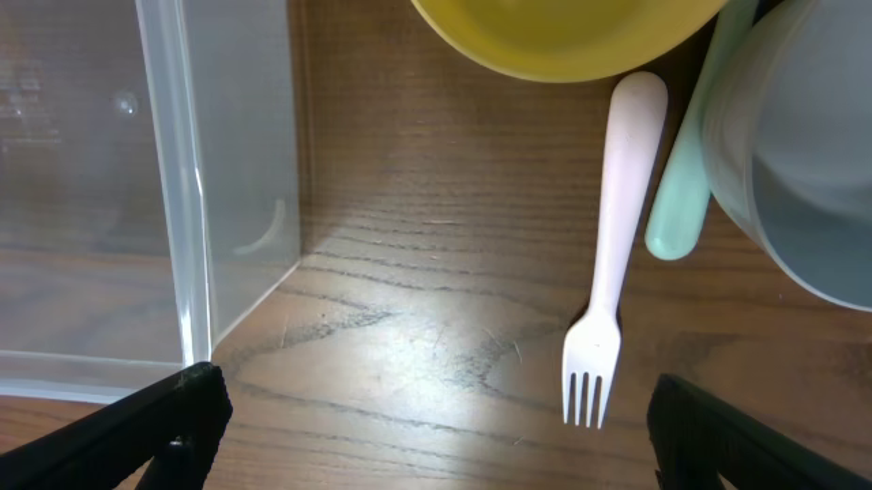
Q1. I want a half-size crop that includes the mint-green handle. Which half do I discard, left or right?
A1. left

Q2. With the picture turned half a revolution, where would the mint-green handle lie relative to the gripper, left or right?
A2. left

